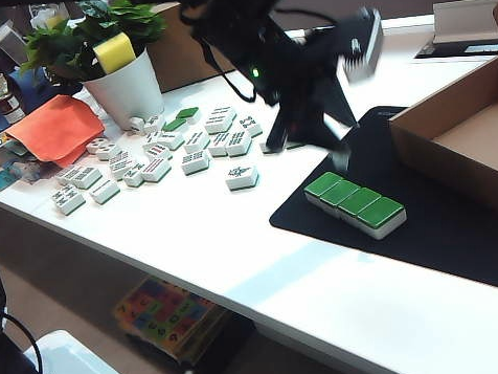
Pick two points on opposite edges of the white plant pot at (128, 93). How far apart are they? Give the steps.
Actual size ≈ 13.6 cm
Opposite edges: (102, 107), (156, 79)
Size in the image = √((156 - 102)² + (107 - 79)²) = 61 px
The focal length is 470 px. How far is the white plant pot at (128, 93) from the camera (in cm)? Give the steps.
Depth = focal length · actual size / size in the image = 470 · 13.6 / 61 = 104.8 cm
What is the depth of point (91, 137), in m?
1.076
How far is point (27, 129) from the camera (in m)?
1.053
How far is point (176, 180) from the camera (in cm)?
82.1
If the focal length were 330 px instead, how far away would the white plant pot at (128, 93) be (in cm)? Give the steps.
Depth = focal length · actual size / size in the image = 330 · 13.6 / 61 = 73.6 cm
